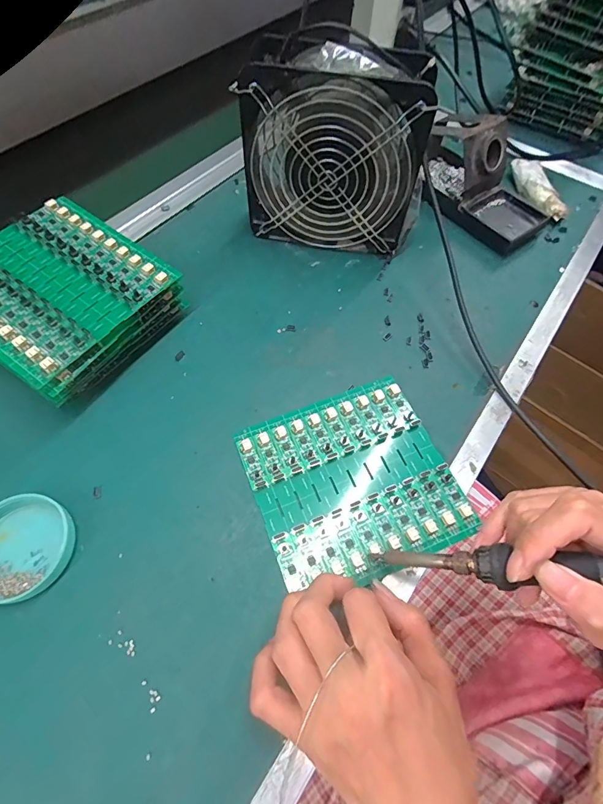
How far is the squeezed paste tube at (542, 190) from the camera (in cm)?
45.4
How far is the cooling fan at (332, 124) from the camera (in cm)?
35.6
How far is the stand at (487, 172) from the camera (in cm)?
42.2
